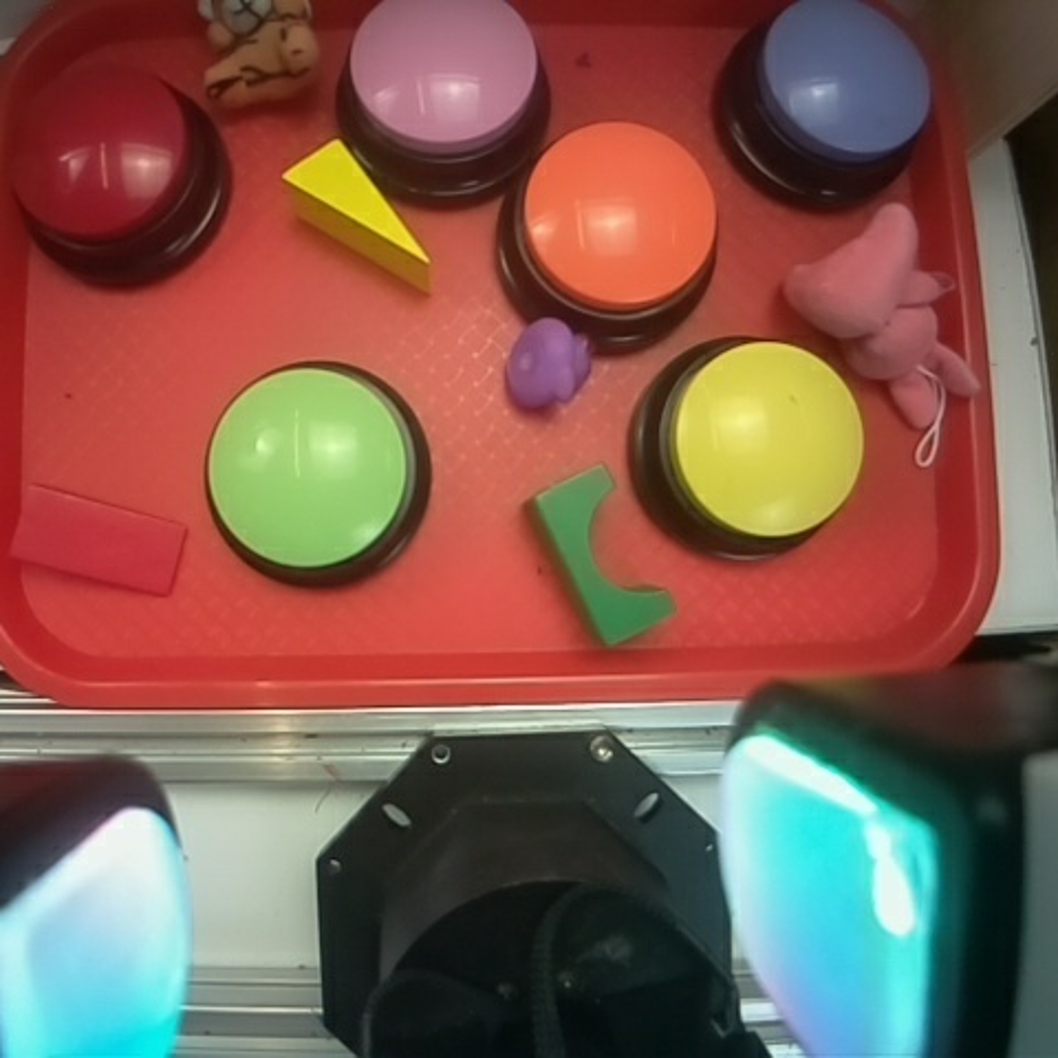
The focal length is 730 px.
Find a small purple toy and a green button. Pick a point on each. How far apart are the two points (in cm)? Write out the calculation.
Small purple toy: at (547, 360), depth ~ 26.1 cm
Green button: at (311, 466), depth ~ 25.1 cm
Gap in the image plane ~ 9.1 cm
Depth gap = 26.1 - 25.1 = 1.0 cm
Straight-line distance = sqrt(gap in the image plane**2 + depth gap**2) = sqrt(9.1**2 + 1.0**2) = 9.2 cm
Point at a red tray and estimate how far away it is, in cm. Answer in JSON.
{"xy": [448, 662], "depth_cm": 28.3}
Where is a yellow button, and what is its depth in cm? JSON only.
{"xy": [763, 439], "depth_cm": 25.1}
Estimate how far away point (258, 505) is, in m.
0.251
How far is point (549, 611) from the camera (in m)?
0.288
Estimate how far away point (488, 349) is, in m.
0.287
